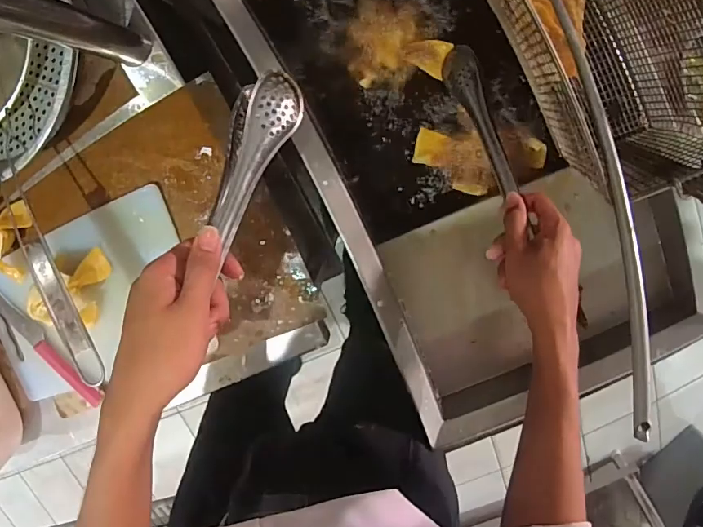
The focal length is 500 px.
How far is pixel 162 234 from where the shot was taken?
1.607 ft

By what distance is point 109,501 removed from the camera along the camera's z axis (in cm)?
28.6

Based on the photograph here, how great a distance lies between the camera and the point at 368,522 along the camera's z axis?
32.1cm

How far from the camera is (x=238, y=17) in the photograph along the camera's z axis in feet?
1.492

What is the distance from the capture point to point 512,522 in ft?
1.323

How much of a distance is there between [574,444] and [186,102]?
486mm

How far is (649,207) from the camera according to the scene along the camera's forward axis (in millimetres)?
549

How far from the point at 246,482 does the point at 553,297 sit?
35.1 centimetres

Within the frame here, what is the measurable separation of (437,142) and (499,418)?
335 millimetres

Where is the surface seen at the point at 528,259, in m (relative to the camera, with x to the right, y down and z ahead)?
(0.160, -0.008, 0.433)

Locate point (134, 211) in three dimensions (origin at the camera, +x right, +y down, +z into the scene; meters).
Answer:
(-0.223, -0.060, 0.489)

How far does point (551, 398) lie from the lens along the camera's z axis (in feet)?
1.313

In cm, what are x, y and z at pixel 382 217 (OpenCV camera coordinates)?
(4.0, -5.7, 62.0)

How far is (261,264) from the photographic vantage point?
50.3 centimetres

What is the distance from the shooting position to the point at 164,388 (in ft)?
0.990
